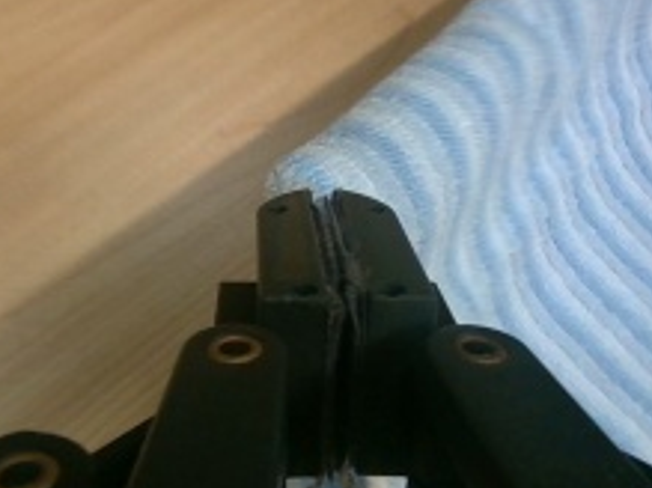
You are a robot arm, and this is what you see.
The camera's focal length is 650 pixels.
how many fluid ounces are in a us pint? 16 fluid ounces
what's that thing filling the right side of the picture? it's a light blue striped cloth that looks like a towel.
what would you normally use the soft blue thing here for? drying or wiping things
i need the depth for the cloth seen at (611, 194)
Spell it out. twenty-four centimetres
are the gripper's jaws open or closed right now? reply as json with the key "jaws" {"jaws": "closed"}
From the camera's viewpoint, is the surface at (248, 310) closer in than the surface at (585, 275)? Reply YES or NO. YES
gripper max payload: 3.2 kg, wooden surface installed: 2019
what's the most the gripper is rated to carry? 3.2 kg
Less than 11 centimetres from the camera: is that where the surface at (436, 432) is? Reply YES or NO. YES
